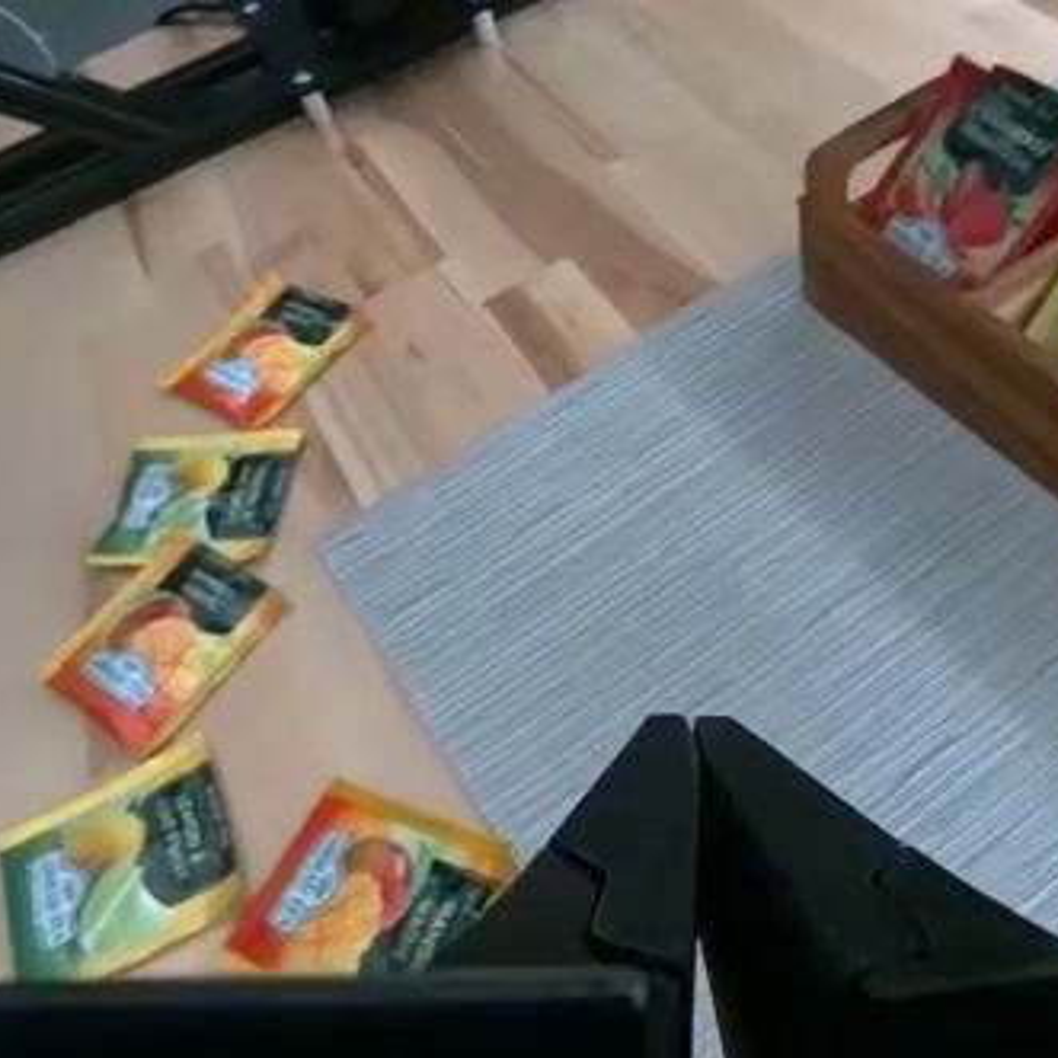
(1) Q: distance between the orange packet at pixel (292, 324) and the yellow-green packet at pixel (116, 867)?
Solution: 25.3 cm
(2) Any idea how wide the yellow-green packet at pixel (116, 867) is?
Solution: 7.6 cm
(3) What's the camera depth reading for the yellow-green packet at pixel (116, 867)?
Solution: 33.4 cm
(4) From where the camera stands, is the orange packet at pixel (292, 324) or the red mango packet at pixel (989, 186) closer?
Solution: the red mango packet
